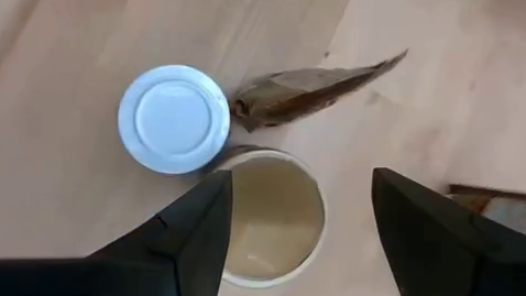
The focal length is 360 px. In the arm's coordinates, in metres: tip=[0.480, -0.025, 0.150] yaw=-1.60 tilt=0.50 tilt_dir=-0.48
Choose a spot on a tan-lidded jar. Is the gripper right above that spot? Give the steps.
Tan-lidded jar: pixel (267, 212)
Spot straight below the gripper: (269, 175)
Gap right in the picture ≈ -0.001 m
Gap up in the picture ≈ -0.016 m
Picture right, in the arm's axes = (cos(yaw), sin(yaw)) = (cos(-1.60), sin(-1.60)) = (-0.029, -1.000)
Picture up, in the arm's axes = (-sin(yaw), cos(yaw)) = (1.000, -0.029)
Move = gap right · picture right + gap up · picture up = -0.001 · (-0.029, -1.000) + (-0.016) · (1.000, -0.029) = (-0.016, 0.001) m
Target = tip + move = (0.480, -0.025) + (-0.016, 0.001) = (0.464, -0.024) m
Length of the move = √((-0.016)² + 0.001²) = 0.016 m
Lined up (within 0.02 m)? 0.016 < 0.02, so yes
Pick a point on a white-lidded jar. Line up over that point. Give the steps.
White-lidded jar: pixel (174, 119)
Spot straight below the gripper: (269, 175)
Gap right in the picture ≈ -0.040 m
Gap up in the picture ≈ 0.022 m
Picture right, in the arm's axes = (cos(yaw), sin(yaw)) = (cos(-1.60), sin(-1.60)) = (-0.029, -1.000)
Picture up, in the arm's axes = (-sin(yaw), cos(yaw)) = (1.000, -0.029)
Move = gap right · picture right + gap up · picture up = -0.040 · (-0.029, -1.000) + 0.022 · (1.000, -0.029) = (0.023, 0.039) m
Target = tip + move = (0.480, -0.025) + (0.023, 0.039) = (0.503, 0.014) m
Length of the move = √(0.023² + 0.039²) = 0.045 m
Lined up to begin with (within 0.02 m)? 0.045 ≥ 0.02, so no
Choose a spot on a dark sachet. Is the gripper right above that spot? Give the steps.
Dark sachet: pixel (315, 89)
Spot straight below the gripper: (269, 175)
Gap right in the picture ≈ 0.022 m
Gap up in the picture ≈ 0.038 m
Picture right, in the arm's axes = (cos(yaw), sin(yaw)) = (cos(-1.60), sin(-1.60)) = (-0.029, -1.000)
Picture up, in the arm's axes = (-sin(yaw), cos(yaw)) = (1.000, -0.029)
Move = gap right · picture right + gap up · picture up = 0.022 · (-0.029, -1.000) + 0.038 · (1.000, -0.029) = (0.037, -0.023) m
Target = tip + move = (0.480, -0.025) + (0.037, -0.023) = (0.517, -0.048) m
Length of the move = √(0.037² + (-0.023)²) = 0.044 m
Lined up (within 0.02 m)? 0.044 ≥ 0.02, so no
